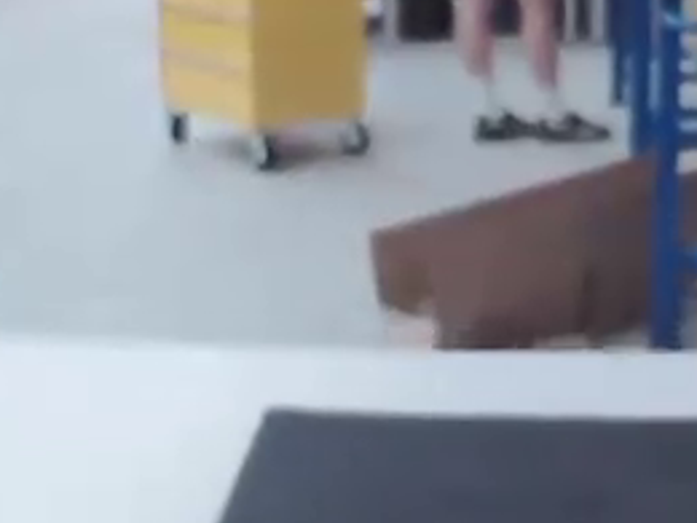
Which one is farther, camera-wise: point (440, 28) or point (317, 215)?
point (440, 28)
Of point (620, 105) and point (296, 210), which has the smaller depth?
point (296, 210)
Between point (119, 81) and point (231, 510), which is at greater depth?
point (119, 81)
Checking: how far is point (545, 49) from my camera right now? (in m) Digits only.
5.47
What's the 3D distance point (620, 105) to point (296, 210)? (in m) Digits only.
1.75
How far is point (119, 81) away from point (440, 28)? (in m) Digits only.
1.67
